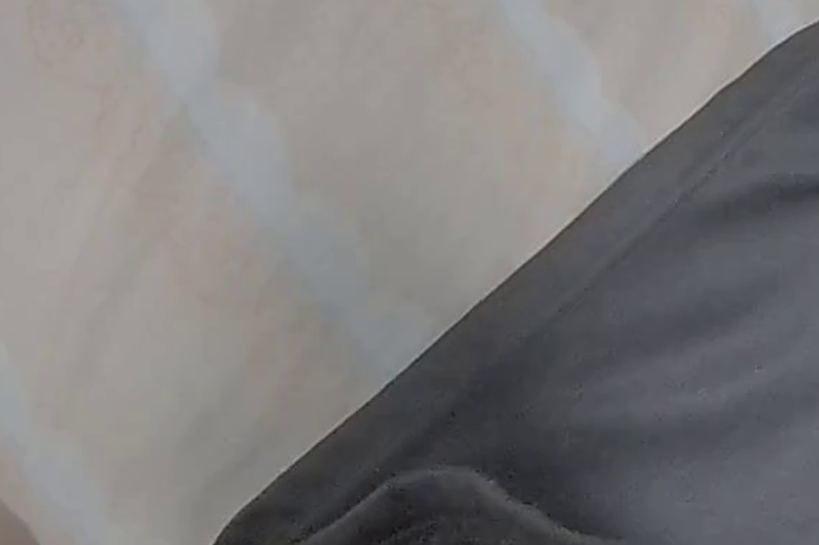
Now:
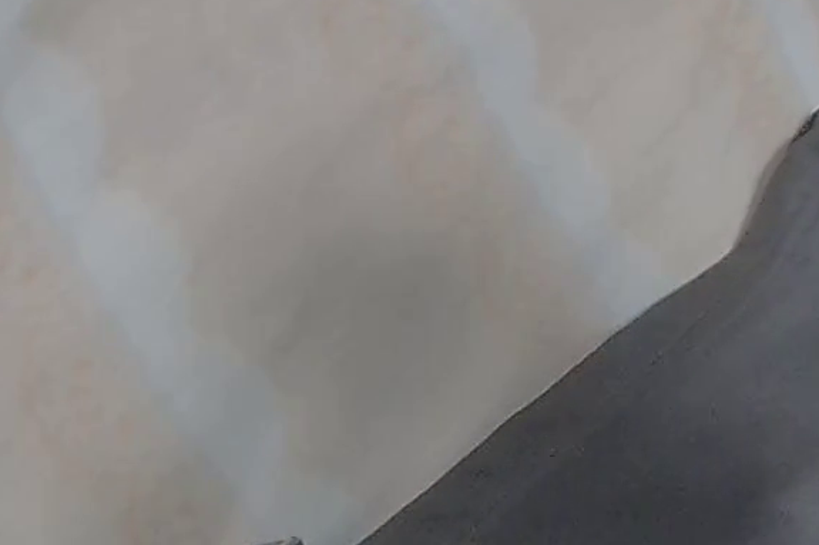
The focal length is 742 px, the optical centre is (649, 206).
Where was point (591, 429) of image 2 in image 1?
[773, 96]
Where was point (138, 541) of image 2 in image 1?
[515, 144]
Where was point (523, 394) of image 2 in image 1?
[729, 76]
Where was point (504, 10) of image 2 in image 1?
out of view
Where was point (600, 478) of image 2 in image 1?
[782, 124]
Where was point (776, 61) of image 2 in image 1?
out of view
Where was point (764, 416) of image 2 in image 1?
out of view
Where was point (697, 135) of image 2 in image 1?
out of view
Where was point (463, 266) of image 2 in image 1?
out of view
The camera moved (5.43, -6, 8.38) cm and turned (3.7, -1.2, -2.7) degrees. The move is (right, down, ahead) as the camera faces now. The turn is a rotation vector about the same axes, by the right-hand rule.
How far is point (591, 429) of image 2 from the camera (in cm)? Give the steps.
Same point in image 1: (773, 96)
Lens distortion: small
Without the rotation = (773, 96) rotated by (-3.7, 1.2, 2.7) degrees = (792, 151)
Disparity in y = 151 − 429 = -278 px
Pixels from centre = 151 − 206 = -55 px
Depth = (focal length × move down − pixels from centre × move ahead) ÷ disparity = (742 × (-6) − (-55) × 8.38) ÷ (-278) = (-4452 − (-460.9)) ÷ (-278) = -3991.1 ÷ (-278) = 14.4 cm
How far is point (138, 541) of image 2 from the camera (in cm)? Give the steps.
Same point in image 1: (515, 144)
Lens distortion: too large to triangulate
Estimated depth ≈ 10.0 cm
